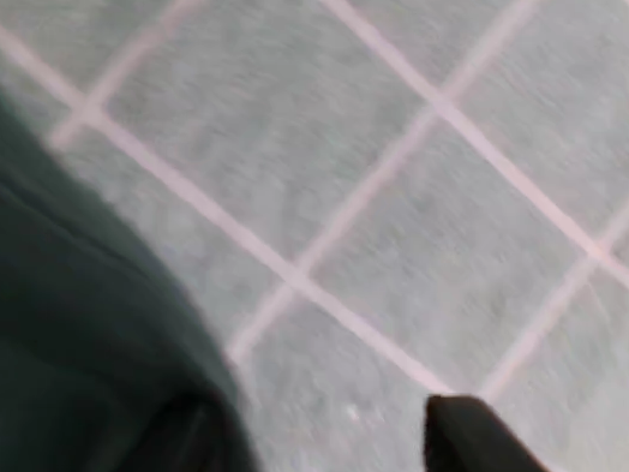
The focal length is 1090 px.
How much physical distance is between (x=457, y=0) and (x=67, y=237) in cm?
7.5

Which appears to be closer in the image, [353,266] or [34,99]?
[34,99]

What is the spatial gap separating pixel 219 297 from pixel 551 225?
0.207ft

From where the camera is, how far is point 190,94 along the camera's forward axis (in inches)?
6.49

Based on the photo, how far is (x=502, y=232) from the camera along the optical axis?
7.57 inches

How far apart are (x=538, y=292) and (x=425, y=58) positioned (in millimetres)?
49

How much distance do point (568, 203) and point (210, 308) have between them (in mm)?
68

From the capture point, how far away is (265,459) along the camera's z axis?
0.183 m

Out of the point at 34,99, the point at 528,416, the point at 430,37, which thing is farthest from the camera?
the point at 528,416

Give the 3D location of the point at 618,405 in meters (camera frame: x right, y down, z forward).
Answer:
(0.058, 0.032, 0.211)

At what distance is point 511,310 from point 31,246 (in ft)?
0.286

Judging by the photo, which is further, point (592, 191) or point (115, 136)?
point (592, 191)

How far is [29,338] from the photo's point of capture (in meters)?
0.158

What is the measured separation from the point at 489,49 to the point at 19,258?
85mm

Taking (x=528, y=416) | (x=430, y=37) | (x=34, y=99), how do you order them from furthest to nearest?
(x=528, y=416)
(x=430, y=37)
(x=34, y=99)

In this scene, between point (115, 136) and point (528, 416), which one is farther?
point (528, 416)

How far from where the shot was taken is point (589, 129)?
7.68 inches

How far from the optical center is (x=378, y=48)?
17.6 cm

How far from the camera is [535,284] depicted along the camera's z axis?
7.78 inches

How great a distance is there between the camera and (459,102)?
0.183 metres

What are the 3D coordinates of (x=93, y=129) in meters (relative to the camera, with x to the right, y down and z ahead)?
(-0.033, -0.016, 0.160)

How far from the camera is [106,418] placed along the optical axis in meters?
0.166

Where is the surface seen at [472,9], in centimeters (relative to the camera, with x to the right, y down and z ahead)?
(2.6, -3.8, 18.1)
